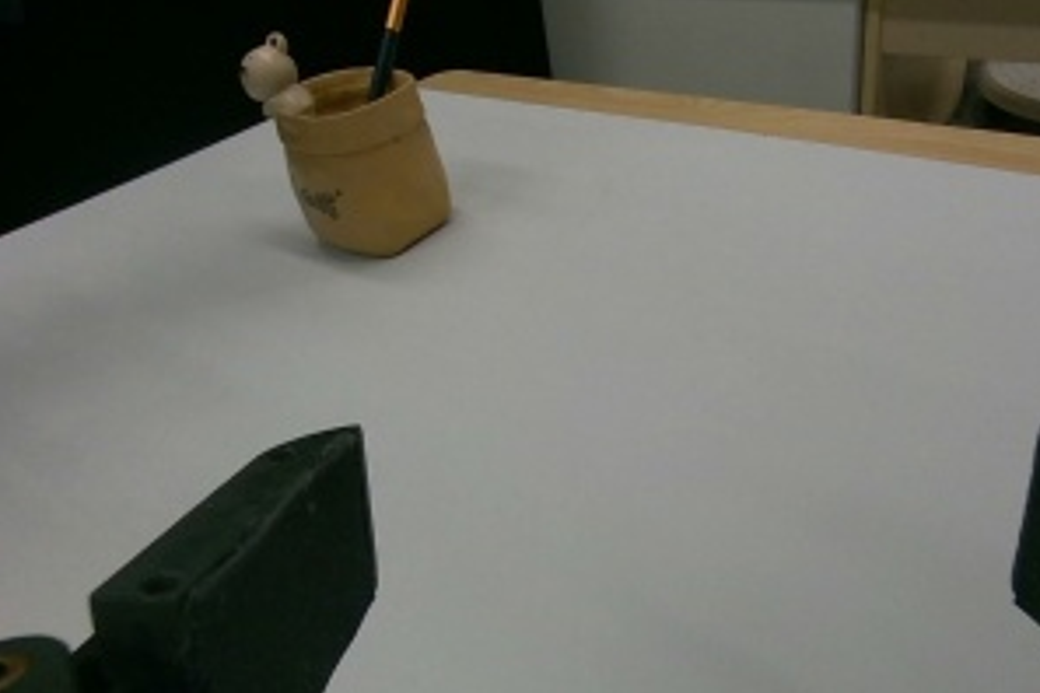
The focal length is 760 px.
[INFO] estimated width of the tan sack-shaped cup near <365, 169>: 76 mm
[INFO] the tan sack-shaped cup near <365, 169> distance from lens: 370 mm
